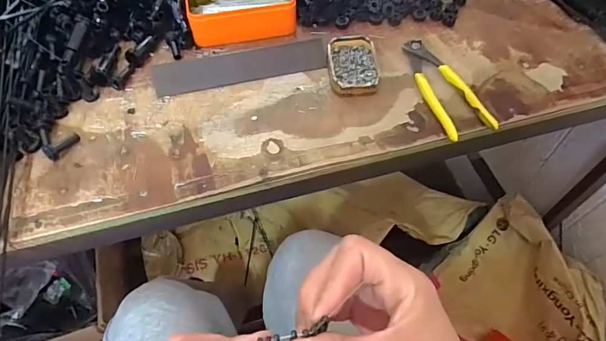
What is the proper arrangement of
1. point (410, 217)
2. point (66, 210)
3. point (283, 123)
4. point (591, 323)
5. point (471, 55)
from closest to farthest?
point (66, 210) → point (283, 123) → point (471, 55) → point (591, 323) → point (410, 217)

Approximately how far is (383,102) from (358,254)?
1.028 feet

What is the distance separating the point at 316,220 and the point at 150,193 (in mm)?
590

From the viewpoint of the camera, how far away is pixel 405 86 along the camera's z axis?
1.671 ft

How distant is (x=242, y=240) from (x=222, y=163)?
2.435 feet

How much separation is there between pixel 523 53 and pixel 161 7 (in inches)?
19.20

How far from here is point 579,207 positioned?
818 mm

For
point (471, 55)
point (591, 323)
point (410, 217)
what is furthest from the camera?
point (410, 217)

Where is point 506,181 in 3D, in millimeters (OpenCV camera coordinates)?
(498, 27, 997)

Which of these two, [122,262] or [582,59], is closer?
[582,59]

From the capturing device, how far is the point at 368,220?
2.707 feet

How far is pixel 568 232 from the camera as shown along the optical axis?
854mm

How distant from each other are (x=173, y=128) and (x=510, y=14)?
0.479 meters

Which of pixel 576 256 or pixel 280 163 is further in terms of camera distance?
pixel 576 256

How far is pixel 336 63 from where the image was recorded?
20.58 inches

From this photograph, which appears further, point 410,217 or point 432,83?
point 410,217

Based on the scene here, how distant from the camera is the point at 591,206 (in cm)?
78.6

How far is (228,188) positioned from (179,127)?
0.104m

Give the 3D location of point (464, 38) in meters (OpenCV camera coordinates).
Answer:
(0.218, -0.178, 0.552)

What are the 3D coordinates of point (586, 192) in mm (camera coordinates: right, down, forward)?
(542, 42, 778)

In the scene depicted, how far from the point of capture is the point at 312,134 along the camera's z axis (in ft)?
1.560

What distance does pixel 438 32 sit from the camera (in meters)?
0.561

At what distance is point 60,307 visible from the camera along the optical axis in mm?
890
